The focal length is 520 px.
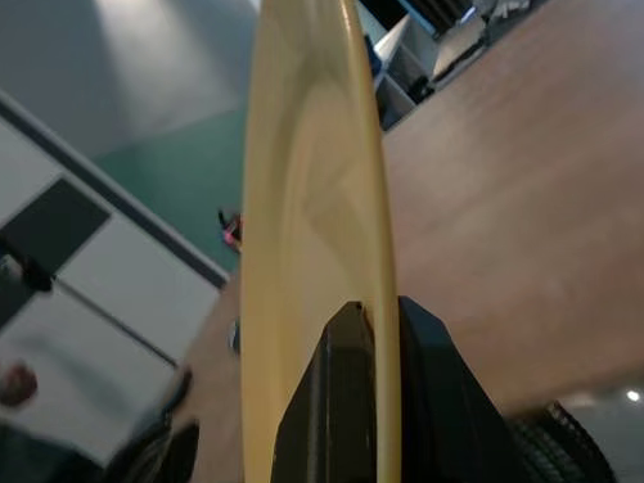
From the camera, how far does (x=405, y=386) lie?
0.08 metres

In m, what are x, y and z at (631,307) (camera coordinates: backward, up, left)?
(-0.260, -0.033, -0.156)

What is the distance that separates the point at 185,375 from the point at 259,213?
68.4 centimetres

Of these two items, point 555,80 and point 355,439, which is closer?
point 355,439

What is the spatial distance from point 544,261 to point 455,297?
0.07 metres

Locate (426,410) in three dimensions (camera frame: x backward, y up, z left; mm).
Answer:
(-69, -23, -14)

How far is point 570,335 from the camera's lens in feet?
0.92

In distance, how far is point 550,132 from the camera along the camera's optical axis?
452mm

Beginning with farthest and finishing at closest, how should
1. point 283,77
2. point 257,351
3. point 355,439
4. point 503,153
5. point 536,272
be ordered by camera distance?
1. point 503,153
2. point 536,272
3. point 257,351
4. point 283,77
5. point 355,439

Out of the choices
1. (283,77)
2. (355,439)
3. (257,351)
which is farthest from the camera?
(257,351)

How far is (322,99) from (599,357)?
0.20 metres

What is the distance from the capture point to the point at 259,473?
0.20 meters

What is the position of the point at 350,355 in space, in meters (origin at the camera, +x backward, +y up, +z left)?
(-0.080, -0.018, -0.004)

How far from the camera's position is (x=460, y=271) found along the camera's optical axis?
40.9 cm

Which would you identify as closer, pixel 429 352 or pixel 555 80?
pixel 429 352

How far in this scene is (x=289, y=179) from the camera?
0.19 m

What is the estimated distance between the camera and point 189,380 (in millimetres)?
810

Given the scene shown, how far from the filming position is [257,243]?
215 mm

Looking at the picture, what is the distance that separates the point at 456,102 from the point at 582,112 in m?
0.30

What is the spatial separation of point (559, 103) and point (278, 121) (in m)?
0.39

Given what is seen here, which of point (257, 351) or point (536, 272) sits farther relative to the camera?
point (536, 272)

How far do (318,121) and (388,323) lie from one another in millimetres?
96

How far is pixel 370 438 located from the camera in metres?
0.07
